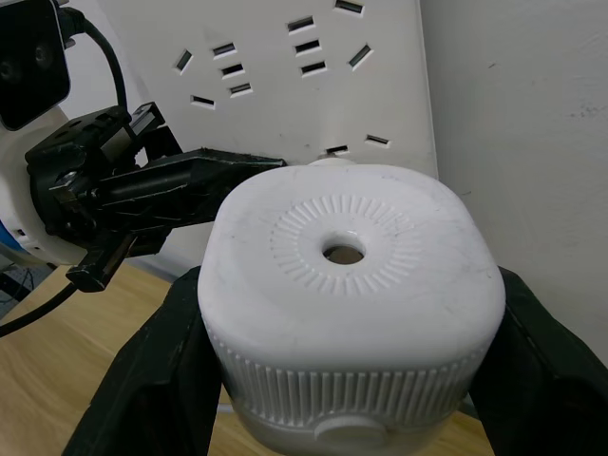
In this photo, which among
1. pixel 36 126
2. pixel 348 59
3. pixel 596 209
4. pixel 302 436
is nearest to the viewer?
pixel 302 436

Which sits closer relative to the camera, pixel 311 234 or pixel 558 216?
pixel 311 234

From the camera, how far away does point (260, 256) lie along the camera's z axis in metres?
0.07

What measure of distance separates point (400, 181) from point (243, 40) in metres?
0.06

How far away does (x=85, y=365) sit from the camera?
0.39 m

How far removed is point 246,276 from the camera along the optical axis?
0.218 feet

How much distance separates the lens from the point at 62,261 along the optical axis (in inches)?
5.87

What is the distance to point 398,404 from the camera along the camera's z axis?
6.3 centimetres

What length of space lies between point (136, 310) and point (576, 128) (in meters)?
0.42

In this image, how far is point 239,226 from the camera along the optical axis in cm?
7.7

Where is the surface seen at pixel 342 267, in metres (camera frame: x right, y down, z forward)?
(0.007, 0.008, 0.071)

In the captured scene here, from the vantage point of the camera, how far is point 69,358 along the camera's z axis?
0.40 m

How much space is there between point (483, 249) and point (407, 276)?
18 millimetres

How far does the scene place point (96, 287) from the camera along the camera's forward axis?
142 mm

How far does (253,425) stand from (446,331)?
0.04 meters

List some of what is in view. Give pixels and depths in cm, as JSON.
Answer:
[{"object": "mosquito repellent heater", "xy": [352, 295], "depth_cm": 6.5}]

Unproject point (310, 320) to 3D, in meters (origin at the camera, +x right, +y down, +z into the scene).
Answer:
(0.001, 0.015, 0.061)

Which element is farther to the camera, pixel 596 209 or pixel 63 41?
pixel 596 209
